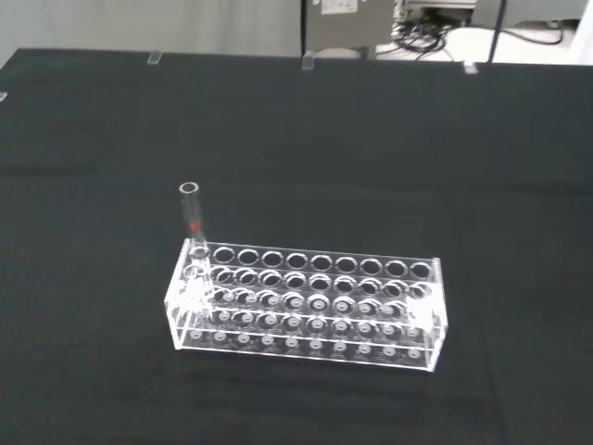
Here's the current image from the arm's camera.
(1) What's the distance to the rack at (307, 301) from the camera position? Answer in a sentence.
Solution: It's roughly 0.554m from the lens.
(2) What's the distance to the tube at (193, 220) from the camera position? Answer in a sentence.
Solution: It's roughly 0.529m from the lens.
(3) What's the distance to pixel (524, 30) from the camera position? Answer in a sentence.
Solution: It's roughly 2.653m from the lens.
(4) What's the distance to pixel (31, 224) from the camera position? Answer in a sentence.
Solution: It's roughly 0.676m from the lens.
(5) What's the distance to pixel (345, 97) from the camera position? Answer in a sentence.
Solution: It's roughly 0.898m from the lens.
